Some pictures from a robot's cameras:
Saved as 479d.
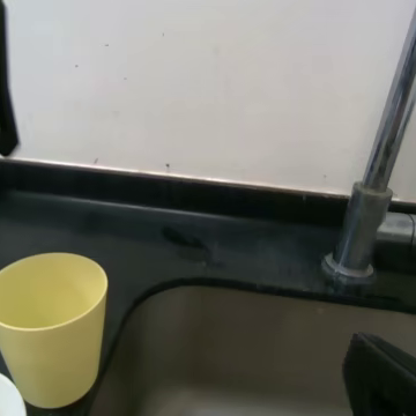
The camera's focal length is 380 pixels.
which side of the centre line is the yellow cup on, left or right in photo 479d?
left
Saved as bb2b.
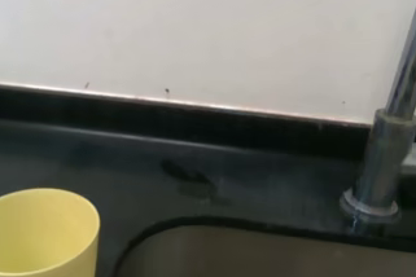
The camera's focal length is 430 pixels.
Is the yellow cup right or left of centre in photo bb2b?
left
